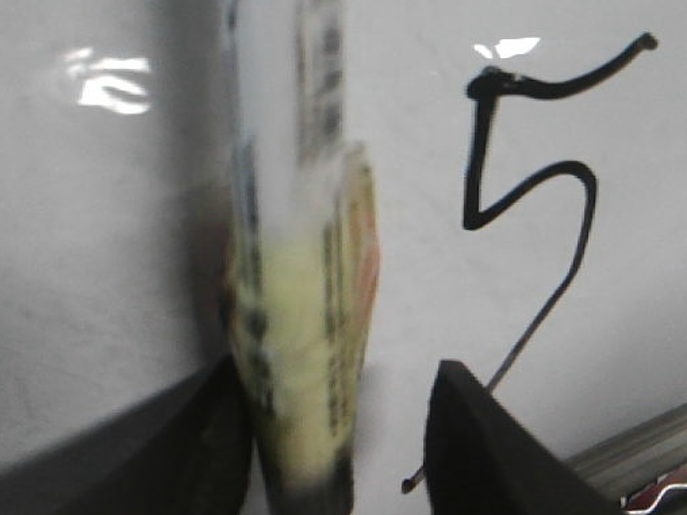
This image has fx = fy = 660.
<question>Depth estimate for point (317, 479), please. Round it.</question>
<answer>Roughly 10 centimetres from the viewpoint.</answer>
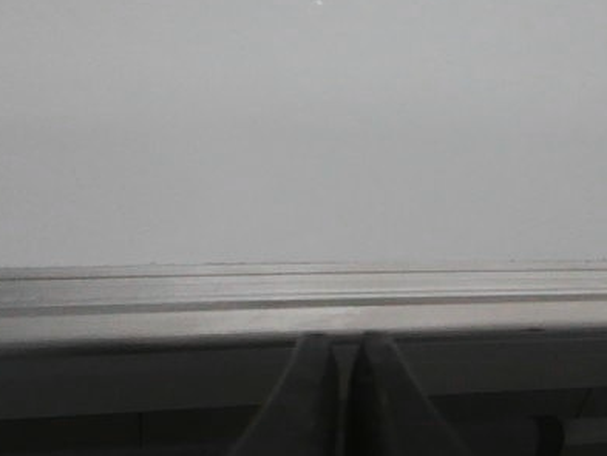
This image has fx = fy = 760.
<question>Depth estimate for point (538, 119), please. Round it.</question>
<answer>Roughly 20 centimetres from the viewpoint.</answer>
